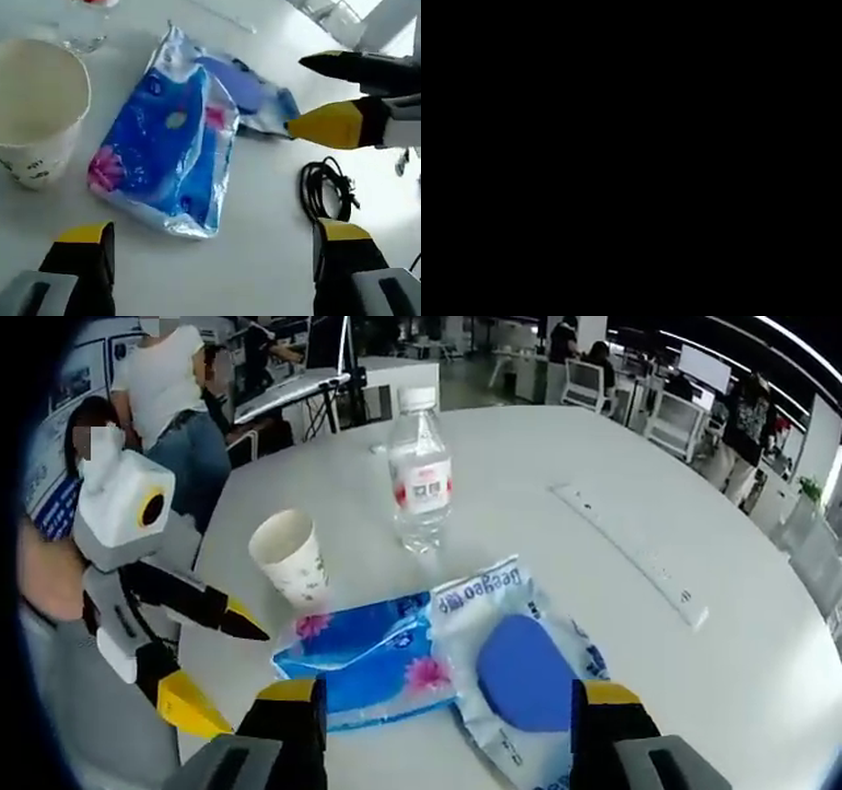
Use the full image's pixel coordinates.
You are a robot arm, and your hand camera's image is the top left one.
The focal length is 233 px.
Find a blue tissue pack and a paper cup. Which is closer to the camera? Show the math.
Blue tissue pack: at (163, 136), depth ≈ 17.9 cm
Paper cup: at (26, 108), depth ≈ 11.9 cm
Depths: 11.9 < 17.9
Answer: paper cup
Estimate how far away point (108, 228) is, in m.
0.094
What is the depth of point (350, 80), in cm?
19.8
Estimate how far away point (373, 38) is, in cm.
209.5
